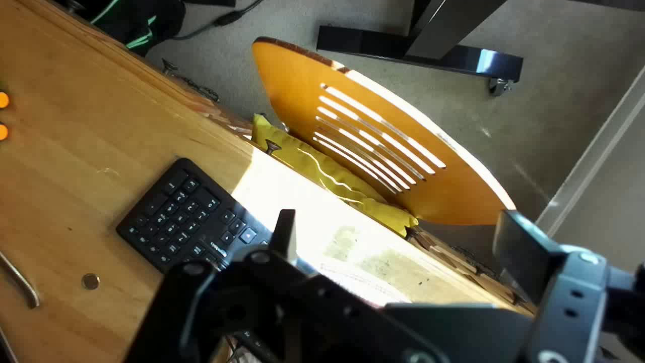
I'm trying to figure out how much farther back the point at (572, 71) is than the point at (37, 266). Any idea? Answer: 682 mm
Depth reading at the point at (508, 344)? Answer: 83 mm
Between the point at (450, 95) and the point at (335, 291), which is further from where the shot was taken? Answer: The point at (450, 95)
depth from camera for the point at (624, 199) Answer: 984 mm
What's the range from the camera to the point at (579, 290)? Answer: 92 mm
